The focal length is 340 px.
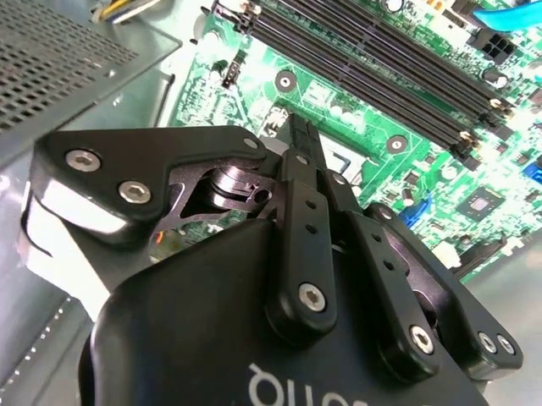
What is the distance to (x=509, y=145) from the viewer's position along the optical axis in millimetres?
192

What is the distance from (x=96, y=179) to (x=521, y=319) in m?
0.316

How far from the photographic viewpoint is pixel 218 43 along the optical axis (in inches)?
6.89

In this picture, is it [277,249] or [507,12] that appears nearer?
[277,249]

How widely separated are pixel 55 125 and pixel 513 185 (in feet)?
0.789

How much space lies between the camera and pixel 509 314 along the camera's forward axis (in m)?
0.259

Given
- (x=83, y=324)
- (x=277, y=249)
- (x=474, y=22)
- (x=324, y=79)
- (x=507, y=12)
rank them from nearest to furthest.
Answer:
(x=277, y=249) → (x=507, y=12) → (x=474, y=22) → (x=324, y=79) → (x=83, y=324)

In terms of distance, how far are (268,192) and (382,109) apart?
3.67 inches

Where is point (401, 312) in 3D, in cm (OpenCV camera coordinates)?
(3.1, 2.6, 7.8)

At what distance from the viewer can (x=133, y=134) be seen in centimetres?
9.1

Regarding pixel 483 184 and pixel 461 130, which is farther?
pixel 483 184

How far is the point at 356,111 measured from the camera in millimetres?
189

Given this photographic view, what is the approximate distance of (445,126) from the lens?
18.3 centimetres

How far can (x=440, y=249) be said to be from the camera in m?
0.234

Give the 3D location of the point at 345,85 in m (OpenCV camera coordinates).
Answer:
(0.040, -0.061, 0.175)

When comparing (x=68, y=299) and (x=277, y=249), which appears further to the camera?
(x=68, y=299)

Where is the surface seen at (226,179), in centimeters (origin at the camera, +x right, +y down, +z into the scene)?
(-1.5, -0.8, 11.8)

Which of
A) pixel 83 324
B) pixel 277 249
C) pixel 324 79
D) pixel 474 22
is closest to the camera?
pixel 277 249

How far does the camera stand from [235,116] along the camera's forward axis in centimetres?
19.8

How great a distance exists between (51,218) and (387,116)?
0.563 feet

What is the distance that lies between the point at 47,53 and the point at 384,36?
14.4 centimetres

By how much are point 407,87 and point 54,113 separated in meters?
0.163

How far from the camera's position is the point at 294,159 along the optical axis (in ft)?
0.422
